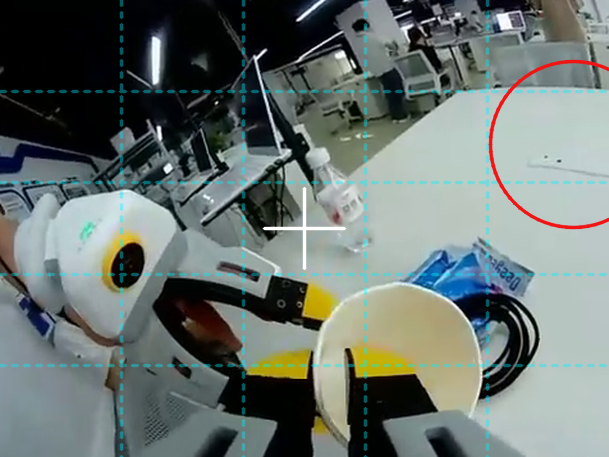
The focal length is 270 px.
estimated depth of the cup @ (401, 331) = 12.4 cm
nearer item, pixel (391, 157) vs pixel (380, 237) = pixel (380, 237)
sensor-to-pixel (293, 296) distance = 15.0 cm
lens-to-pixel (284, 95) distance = 526.8 cm
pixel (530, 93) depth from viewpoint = 58.8 cm
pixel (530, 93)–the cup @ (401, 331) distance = 99.1 cm
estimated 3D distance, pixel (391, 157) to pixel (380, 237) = 33.4 cm
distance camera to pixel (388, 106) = 338.1 cm
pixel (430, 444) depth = 4.1 cm
